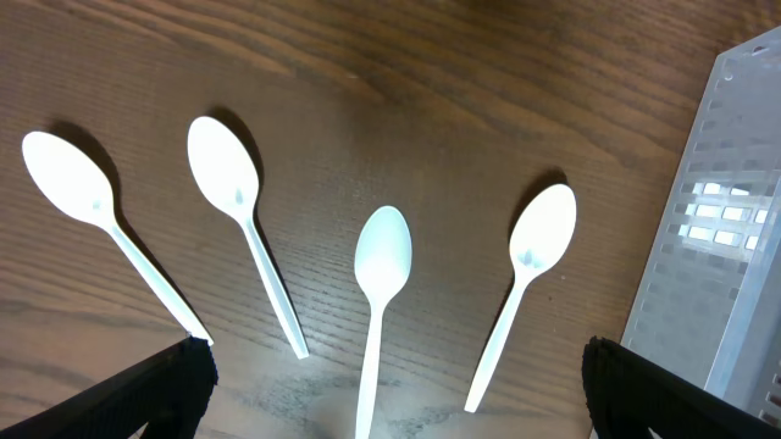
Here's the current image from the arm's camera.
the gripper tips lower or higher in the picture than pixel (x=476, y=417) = higher
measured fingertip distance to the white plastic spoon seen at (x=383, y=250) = 16.6 cm
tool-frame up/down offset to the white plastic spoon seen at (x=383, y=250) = 6.0 cm down
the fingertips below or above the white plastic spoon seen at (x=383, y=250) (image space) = below
